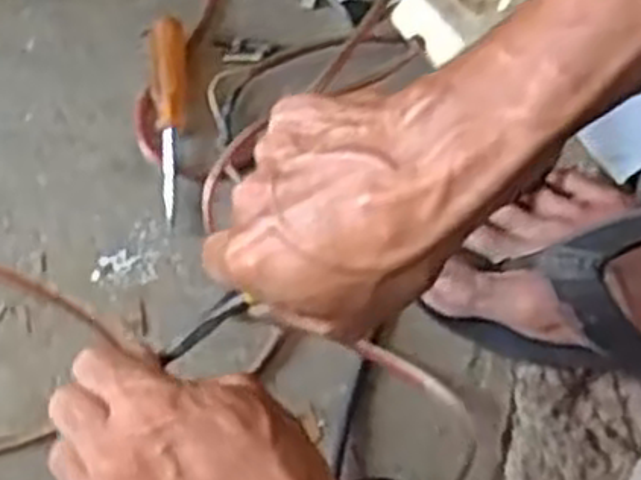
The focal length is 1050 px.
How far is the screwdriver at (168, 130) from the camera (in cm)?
66.9
